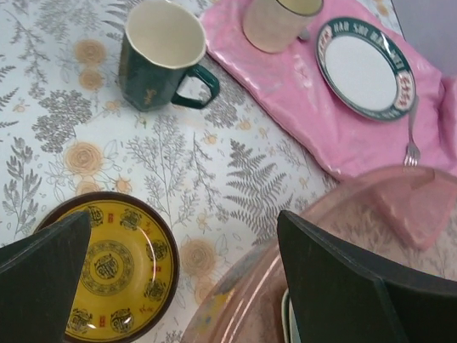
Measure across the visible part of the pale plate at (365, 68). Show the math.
Real size ≈ 19.8 cm
Edge pixels: (322, 26), (408, 111)
Apparent size = √((408 − 322)² + (111 − 26)²) = 121 px
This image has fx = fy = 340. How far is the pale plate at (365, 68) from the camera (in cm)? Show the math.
Depth = focal length × real size / apparent size = 340 × 19.8 / 121 = 55.6 cm
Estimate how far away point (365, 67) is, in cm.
56.4
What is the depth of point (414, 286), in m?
0.068
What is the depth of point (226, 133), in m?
0.448
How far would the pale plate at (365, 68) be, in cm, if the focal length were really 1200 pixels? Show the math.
Depth = focal length × real size / apparent size = 1200 × 19.8 / 121 = 196.4 cm
